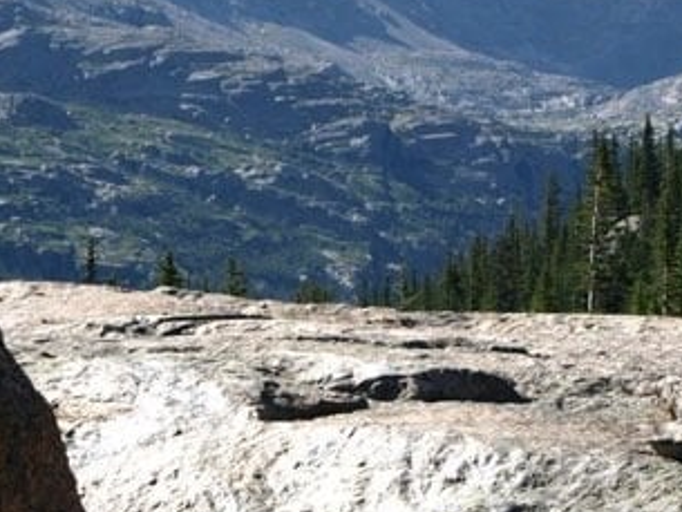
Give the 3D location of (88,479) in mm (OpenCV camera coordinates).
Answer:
(-2228, 1972, 16145)

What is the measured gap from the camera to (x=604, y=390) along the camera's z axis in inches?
657

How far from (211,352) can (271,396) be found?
6.34 feet

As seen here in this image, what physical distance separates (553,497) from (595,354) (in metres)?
4.55

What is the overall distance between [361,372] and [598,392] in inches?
86.2

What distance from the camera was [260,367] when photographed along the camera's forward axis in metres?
17.2

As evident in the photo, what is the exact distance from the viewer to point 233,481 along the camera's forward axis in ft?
50.4

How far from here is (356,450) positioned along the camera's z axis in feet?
48.9

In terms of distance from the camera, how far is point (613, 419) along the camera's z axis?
623 inches

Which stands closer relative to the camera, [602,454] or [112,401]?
[602,454]

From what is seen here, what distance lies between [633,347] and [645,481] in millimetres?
4978

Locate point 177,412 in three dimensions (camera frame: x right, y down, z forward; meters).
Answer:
(-1.47, 1.41, 16.42)

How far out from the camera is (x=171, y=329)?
19381 mm

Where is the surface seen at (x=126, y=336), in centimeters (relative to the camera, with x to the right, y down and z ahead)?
(-224, 84, 1902)

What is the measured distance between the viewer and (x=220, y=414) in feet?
53.0

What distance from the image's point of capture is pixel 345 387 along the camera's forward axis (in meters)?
16.7

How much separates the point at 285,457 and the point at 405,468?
1.28 m

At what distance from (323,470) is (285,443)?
629 mm

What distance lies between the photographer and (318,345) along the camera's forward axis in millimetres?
18284

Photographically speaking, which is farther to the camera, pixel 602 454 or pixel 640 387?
pixel 640 387
